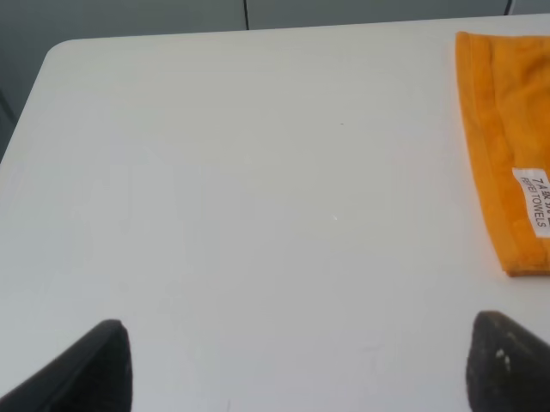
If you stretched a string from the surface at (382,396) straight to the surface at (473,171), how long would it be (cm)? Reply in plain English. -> Best guess: 23.4 cm.
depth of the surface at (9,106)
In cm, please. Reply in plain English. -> About 87.6 cm from the camera.
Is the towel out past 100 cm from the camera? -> No
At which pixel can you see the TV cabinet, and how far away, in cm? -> I can't spot any TV cabinet.
